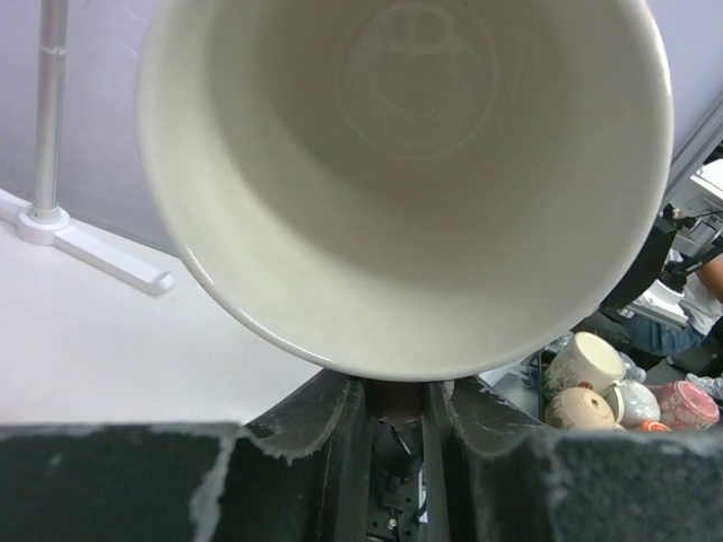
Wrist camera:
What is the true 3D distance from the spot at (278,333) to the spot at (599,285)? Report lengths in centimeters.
5.8 centimeters
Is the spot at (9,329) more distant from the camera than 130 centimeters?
no
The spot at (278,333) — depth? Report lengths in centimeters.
9.0 centimeters
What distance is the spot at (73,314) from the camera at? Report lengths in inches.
23.8 inches
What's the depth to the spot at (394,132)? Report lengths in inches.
5.1 inches
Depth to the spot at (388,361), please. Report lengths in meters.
0.092 meters
